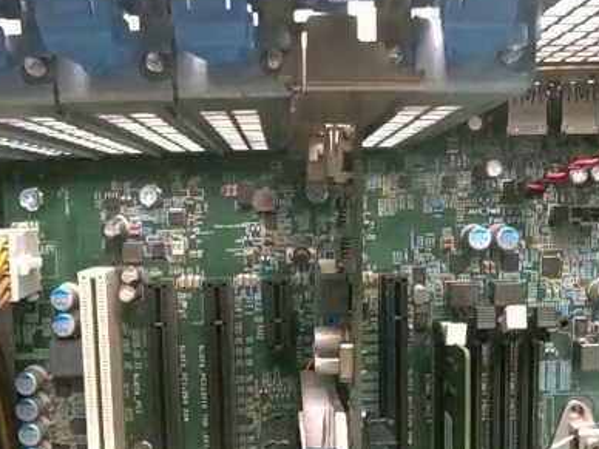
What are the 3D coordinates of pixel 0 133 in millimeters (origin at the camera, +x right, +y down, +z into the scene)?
(-67, -20, 137)

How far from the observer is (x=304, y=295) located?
21.6 centimetres

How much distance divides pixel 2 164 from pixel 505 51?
0.18 metres

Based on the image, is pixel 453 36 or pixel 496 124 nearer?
pixel 453 36

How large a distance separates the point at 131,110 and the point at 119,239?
0.11 metres

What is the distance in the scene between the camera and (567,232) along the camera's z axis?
217 mm

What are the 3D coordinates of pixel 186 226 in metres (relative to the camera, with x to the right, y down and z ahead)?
(-0.040, 0.001, 0.215)

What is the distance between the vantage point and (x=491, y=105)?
12.3 centimetres

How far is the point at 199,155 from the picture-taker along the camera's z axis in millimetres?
213

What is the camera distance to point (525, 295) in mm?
217

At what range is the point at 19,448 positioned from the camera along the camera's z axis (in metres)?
0.21

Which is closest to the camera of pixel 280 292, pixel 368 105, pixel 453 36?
pixel 453 36

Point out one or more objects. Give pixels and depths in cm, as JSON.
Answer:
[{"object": "green motherboard", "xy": [544, 266], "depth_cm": 21.7}]

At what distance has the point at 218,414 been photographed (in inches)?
8.32

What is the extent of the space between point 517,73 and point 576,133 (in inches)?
4.22

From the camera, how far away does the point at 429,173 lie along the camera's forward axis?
0.709ft

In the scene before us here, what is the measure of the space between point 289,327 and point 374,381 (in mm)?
36
